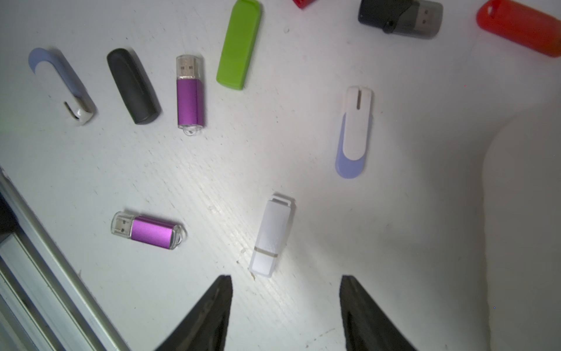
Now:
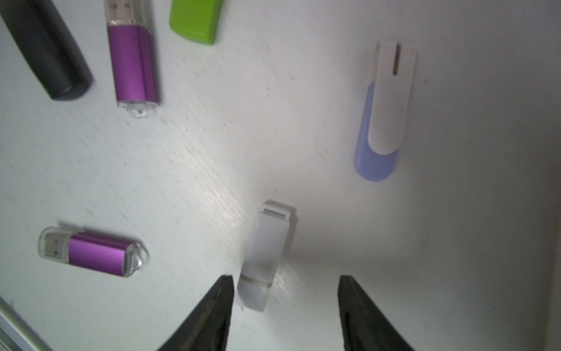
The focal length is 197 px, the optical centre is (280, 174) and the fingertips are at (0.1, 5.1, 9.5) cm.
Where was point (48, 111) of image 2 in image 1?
[128, 131]
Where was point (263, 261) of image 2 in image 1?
[271, 237]
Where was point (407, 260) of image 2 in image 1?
[377, 240]
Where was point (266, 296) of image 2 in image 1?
[274, 265]
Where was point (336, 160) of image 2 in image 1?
[322, 164]
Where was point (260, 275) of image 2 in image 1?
[269, 248]
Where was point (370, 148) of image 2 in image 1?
[344, 155]
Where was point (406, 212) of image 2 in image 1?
[373, 202]
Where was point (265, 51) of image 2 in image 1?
[275, 94]
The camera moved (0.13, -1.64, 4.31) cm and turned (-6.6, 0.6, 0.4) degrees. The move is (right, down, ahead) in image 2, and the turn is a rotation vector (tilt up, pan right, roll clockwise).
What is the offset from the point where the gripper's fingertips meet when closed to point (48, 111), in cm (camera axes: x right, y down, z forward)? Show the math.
In image 1: (128, 131)
Lens distortion: small
Corrected for the turn = (128, 131) rotated by (6.6, -0.6, -0.4) degrees = (119, 107)
Shift in x = 119 - 48 = 71 px
Pixels from centre = 119 - 280 = -161 px
Depth = (focal length * move right - pixels from centre * move ahead) / shift = (197 * 0.13 - (-161) * 4.31) / 71 = (25.61 - (-693.91)) / 71 = 719.52 / 71 = 10.1 cm
Right of the camera ~ -12.0 cm
Down from the camera ~ -3.0 cm
Offset = (right, down, depth) - fingertips = (-12.0, -3.0, 10.1) - (0.1, 5.1, 9.5) = (-12.1, -8.1, 0.6) cm
Between the fingers? no
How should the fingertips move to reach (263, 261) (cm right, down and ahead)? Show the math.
In image 1: (271, 237)
Lens distortion: small
Corrected for the turn = (271, 237) rotated by (6.6, -0.6, -0.4) degrees = (270, 213)
Shift in y = 213 - 261 = -48 px
Pixels from centre = 213 - 174 = 39 px
Depth = (focal length * move down - pixels from centre * move ahead) / shift = (197 * (-1.64) - 39 * 4.31) / (-48) = (-323.08 - 168.09) / (-48) = -491.17 / (-48) = 10.2 cm
Right of the camera ~ -0.9 cm
Down from the camera ~ 4.2 cm
Offset = (right, down, depth) - fingertips = (-0.9, 4.2, 10.2) - (0.1, 5.1, 9.5) = (-1.0, -0.9, 0.7) cm
Between the fingers? maybe
